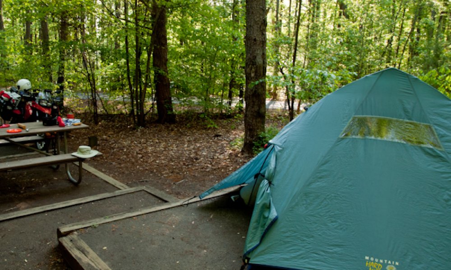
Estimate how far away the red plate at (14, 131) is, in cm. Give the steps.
Edges: (6, 131), (22, 130)
Real size ≈ 24.3 cm
Size in pixels = √((22 − 6)² + (131 − 130)²) = 16 px
Focal length ≈ 340 px
Depth = focal length × real size ÷ size in pixels = 340 × 24.3 ÷ 16 = 516.4 cm
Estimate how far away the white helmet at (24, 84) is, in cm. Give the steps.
Edges: (16, 84), (31, 84)
Real size ≈ 32.2 cm
Size in pixels = 31 − 16 = 15 px
Depth = focal length × real size ÷ size in pixels = 340 × 32.2 ÷ 15 = 729.9 cm
